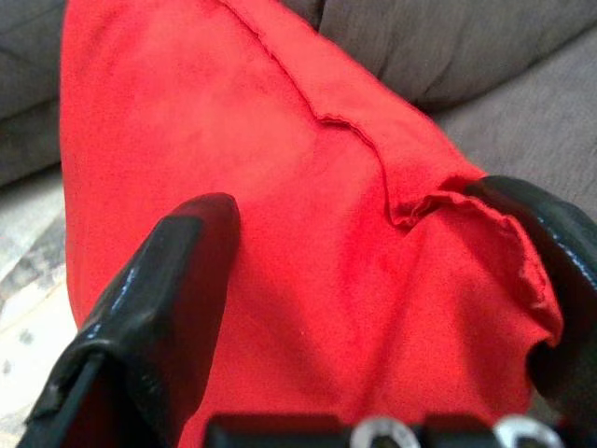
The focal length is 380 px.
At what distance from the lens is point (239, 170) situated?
12.1 centimetres

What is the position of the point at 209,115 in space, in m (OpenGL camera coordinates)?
(-0.033, 0.038, -0.140)

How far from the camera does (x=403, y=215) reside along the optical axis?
95 mm

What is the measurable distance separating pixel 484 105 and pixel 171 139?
0.141 metres

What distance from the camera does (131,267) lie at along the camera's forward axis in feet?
0.208

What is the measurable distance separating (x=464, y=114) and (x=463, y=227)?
11.5 cm

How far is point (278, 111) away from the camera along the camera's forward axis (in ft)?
0.421

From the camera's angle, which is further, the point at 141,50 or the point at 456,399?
the point at 141,50

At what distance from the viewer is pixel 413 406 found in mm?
78

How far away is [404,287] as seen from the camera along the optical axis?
8.8 centimetres

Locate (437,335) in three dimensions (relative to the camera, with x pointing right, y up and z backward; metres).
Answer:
(0.029, -0.025, -0.081)

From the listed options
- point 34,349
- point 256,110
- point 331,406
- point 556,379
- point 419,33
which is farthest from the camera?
point 34,349

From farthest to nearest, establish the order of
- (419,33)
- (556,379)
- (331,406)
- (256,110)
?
(419,33), (256,110), (331,406), (556,379)

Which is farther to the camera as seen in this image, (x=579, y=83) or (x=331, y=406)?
(x=579, y=83)

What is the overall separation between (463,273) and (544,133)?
0.114 m

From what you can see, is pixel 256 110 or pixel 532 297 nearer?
pixel 532 297

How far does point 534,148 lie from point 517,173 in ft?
0.045

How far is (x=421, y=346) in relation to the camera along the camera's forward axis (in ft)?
0.268

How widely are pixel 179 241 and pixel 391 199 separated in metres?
0.052

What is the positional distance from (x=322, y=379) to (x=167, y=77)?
0.437 ft

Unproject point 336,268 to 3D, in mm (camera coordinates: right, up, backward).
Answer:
(9, -12, -92)

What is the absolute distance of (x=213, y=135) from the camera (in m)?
0.134

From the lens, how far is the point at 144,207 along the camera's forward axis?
140 millimetres
